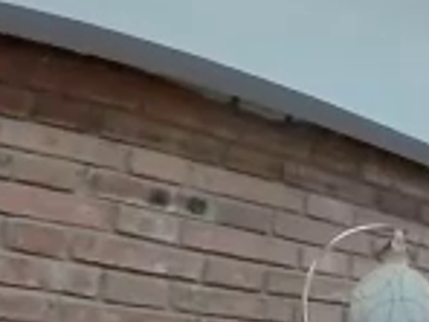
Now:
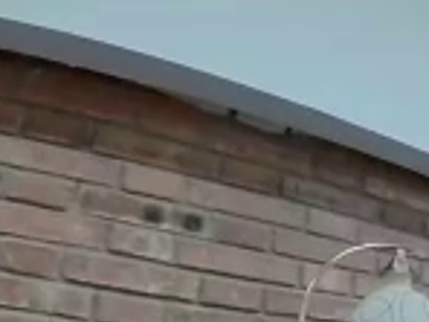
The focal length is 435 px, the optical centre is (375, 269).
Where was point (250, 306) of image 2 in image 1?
[252, 286]
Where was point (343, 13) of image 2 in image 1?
[342, 5]
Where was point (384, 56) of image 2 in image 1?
[380, 47]
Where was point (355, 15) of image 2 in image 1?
[353, 8]
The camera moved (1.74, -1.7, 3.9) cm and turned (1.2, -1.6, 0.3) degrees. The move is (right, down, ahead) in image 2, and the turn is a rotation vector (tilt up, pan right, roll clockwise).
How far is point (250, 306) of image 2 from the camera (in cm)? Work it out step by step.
Same point in image 1: (252, 286)
Lens distortion: small
Corrected for the turn = (252, 286) rotated by (-1.2, 1.6, -0.3) degrees = (265, 296)
Disparity in x = 265 - 250 = 15 px
Pixels from centre = 265 - 375 = -110 px
Depth = (focal length * move right - pixels from centre * move ahead) / disparity = (435 * 1.74 - (-110) * 3.9) / 15 = (756.9 - (-429)) / 15 = 1185.9 / 15 = 79.1 cm
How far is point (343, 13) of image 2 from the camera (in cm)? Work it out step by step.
Same point in image 1: (342, 5)
Lens distortion: too large to triangulate
Estimated depth: about 84.1 cm
